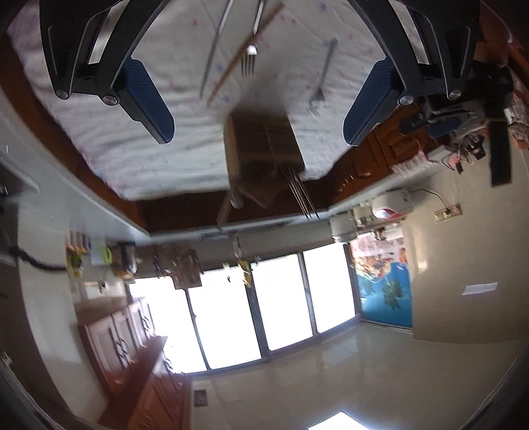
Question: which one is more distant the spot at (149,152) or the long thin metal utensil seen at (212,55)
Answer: The spot at (149,152) sits farther back.

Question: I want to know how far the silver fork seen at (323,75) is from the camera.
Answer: 0.314 metres, roughly.

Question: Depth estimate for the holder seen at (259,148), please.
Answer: The depth is 0.380 metres.

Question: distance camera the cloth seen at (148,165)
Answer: It's 0.482 metres away.

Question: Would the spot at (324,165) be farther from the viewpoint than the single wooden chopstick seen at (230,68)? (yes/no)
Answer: yes

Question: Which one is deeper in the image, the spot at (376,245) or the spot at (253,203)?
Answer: The spot at (376,245), by depth.

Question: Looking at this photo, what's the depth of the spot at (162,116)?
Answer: 0.087 metres or so.

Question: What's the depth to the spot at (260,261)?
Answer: It's roughly 2.091 metres from the lens.

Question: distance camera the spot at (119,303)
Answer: I'd say 1.364 metres.

